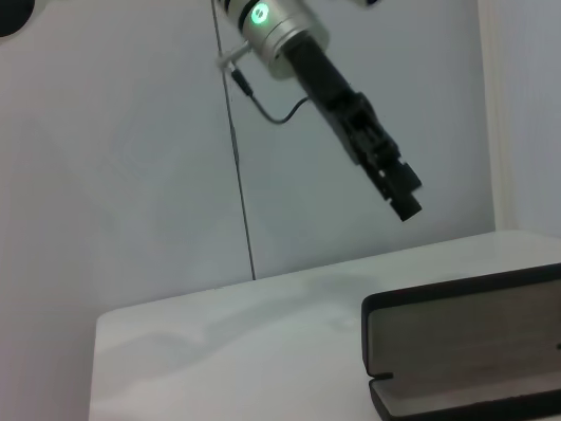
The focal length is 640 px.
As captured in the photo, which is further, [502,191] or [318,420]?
[502,191]

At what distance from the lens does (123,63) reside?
0.736 metres

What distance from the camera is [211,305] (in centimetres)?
73.9

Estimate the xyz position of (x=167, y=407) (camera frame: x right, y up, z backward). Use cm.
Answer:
(-8.6, -15.0, -49.1)

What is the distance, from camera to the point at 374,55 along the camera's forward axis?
2.694 ft

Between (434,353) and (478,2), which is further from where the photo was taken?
(478,2)

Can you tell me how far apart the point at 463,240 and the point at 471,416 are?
1.716 feet

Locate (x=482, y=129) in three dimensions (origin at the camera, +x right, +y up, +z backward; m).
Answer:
(0.281, 0.113, -0.889)

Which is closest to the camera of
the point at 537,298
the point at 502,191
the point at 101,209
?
the point at 537,298

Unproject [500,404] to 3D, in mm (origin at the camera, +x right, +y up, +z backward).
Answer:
(138, -122, -404)

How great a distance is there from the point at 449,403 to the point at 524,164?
1.656 ft

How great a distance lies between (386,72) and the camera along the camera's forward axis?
831 millimetres

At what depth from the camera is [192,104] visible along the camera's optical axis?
0.767 meters

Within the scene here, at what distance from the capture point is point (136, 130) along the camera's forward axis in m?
0.755

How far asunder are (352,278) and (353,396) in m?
0.317

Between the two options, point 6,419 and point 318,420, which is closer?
point 318,420

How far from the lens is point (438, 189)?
89.0 centimetres

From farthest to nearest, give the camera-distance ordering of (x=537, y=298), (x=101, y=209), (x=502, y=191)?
(x=502, y=191)
(x=101, y=209)
(x=537, y=298)

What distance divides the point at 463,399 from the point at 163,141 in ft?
1.549

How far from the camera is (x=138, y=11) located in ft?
2.394

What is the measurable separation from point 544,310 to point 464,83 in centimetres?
50.6

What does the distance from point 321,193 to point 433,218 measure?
0.175 meters

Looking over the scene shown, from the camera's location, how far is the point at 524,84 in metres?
0.814
